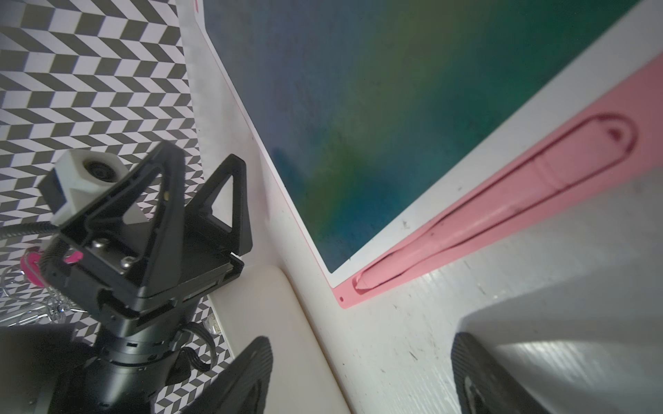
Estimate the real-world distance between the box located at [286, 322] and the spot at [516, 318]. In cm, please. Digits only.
20.7
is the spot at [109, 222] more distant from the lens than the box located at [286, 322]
No
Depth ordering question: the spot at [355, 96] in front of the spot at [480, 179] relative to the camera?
No
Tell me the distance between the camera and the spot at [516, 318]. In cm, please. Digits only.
7.2
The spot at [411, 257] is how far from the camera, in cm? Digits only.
9.0
